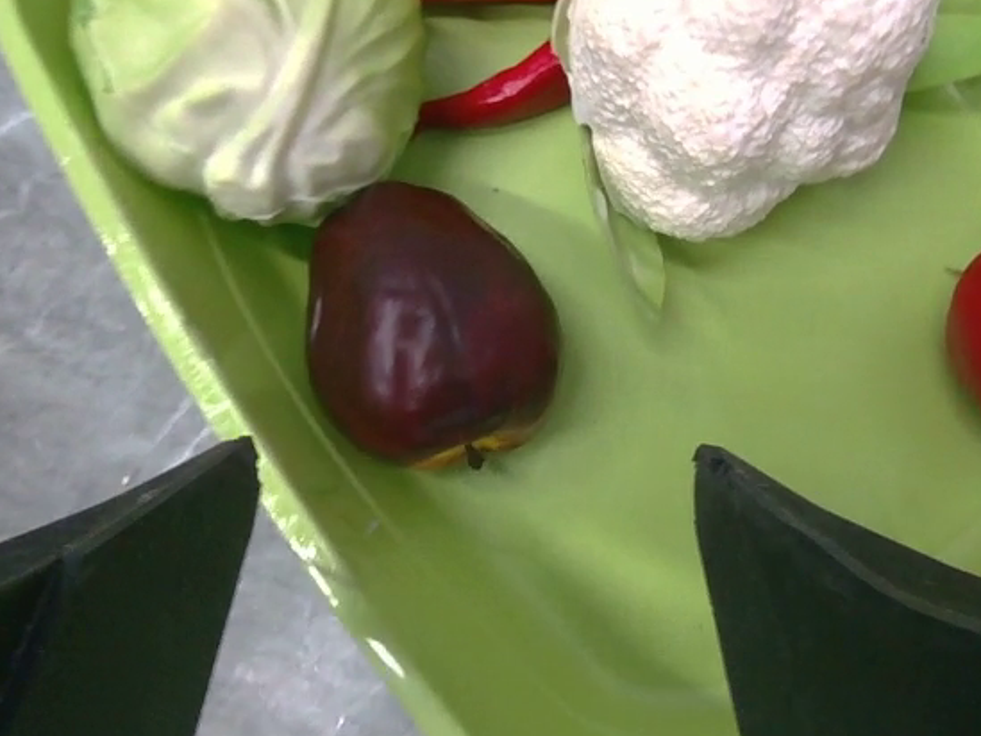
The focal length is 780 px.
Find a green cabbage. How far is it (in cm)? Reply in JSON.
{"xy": [247, 36], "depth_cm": 18.8}
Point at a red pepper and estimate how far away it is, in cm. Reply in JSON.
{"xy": [526, 90], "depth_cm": 25.9}
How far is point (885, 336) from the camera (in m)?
0.26
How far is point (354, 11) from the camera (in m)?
0.20
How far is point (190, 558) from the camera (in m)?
0.12
